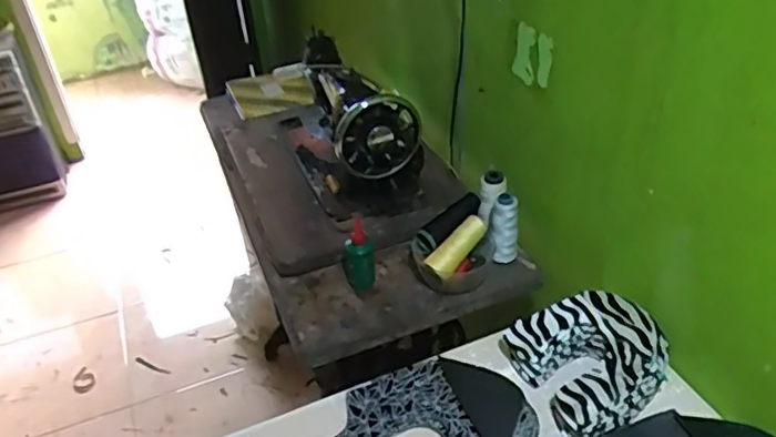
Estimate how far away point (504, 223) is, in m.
0.966
